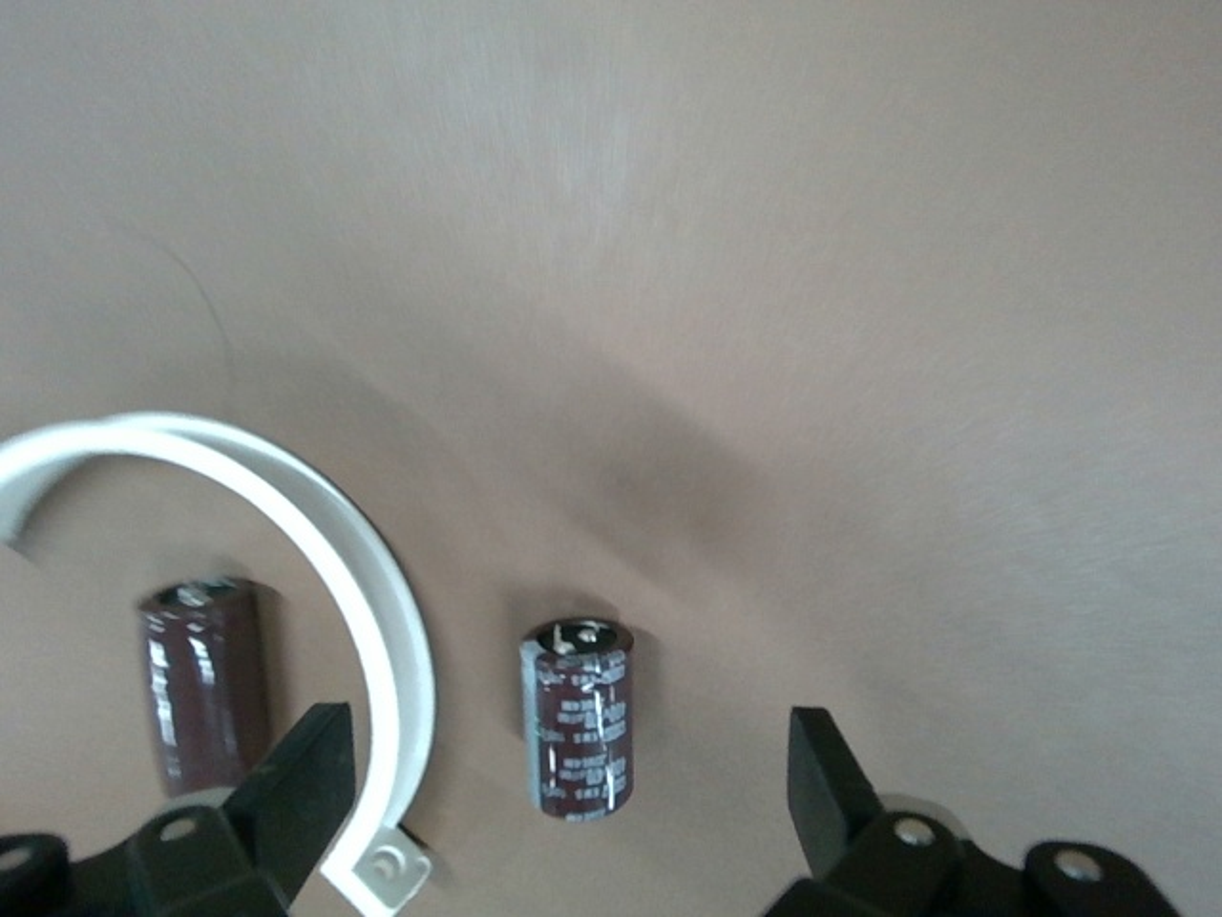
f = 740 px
Query: How long is the dark brown capacitor at its longest point?
a. 2.8 cm b. 5.3 cm c. 9.9 cm
Result: b.
Query: Give me the width of the dark brown capacitor, please.
a. 2.9 cm b. 4.6 cm c. 1.1 cm d. 1.8 cm
Result: a.
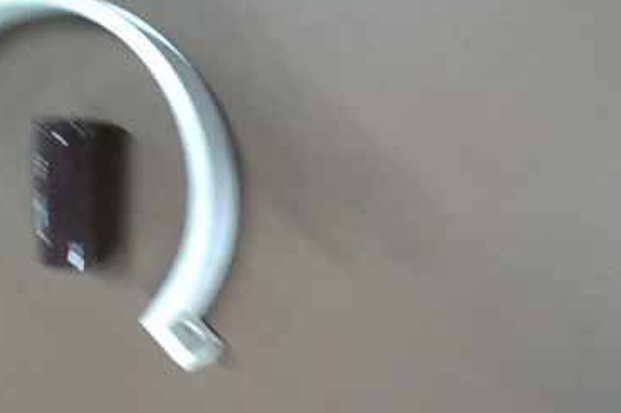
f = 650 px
Query: How long is the dark capacitor at its longest point?
a. 6.1 cm b. 3.8 cm c. 15.9 cm d. 9.8 cm
Result: a.
Query: Give me the width of the dark capacitor, please.
a. 2.4 cm b. 3.6 cm c. 1.6 cm
Result: b.
